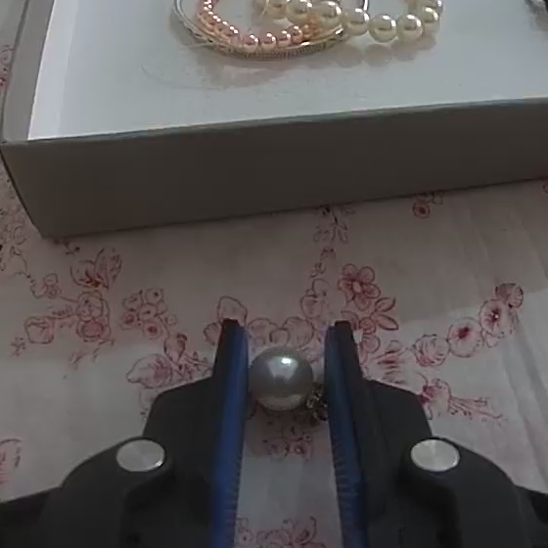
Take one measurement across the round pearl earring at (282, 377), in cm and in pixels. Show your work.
Physical span ~ 1.3 cm
Endpoints: (282, 346), (282, 412)
Span in pixels = 412 - 346 = 66 px
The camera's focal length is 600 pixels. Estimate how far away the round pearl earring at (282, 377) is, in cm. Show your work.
Distance from the camera = focal length * physical span / span in pixels = 600 * 1.3 / 66 = 11.8 cm
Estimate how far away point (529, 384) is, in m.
0.124
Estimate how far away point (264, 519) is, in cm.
10.5
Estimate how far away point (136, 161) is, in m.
0.126
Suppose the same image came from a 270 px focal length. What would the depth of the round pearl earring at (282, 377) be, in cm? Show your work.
Distance from the camera = focal length * physical span / span in pixels = 270 * 1.3 / 66 = 5.3 cm
